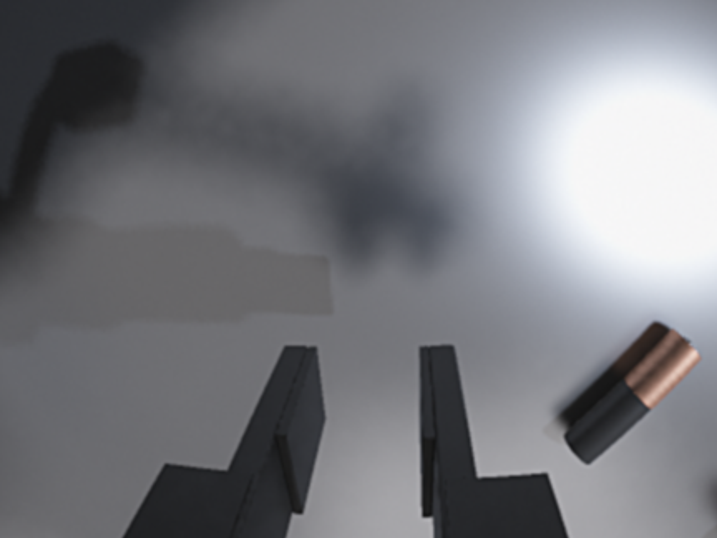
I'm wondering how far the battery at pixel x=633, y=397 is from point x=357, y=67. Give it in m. 0.159 m
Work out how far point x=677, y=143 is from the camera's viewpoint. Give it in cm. 13.7 cm
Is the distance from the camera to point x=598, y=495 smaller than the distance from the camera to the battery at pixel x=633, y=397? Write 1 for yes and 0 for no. 0
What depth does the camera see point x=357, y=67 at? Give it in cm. 14.3 cm
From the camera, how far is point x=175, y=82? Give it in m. 0.150 m
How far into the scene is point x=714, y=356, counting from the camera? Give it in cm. 16.1 cm
